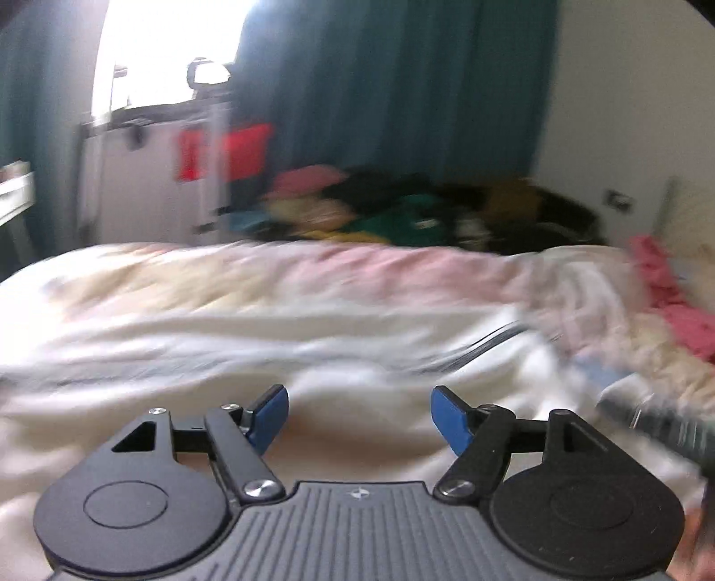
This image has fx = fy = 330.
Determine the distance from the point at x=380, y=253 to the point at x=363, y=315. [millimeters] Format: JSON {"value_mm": 158}
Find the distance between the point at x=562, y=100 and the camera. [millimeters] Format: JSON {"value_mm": 1343}
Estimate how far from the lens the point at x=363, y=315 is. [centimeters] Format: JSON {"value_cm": 41.8}
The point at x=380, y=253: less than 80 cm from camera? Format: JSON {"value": true}
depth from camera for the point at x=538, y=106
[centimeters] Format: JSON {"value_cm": 144.5}
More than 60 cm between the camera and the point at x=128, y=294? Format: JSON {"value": false}
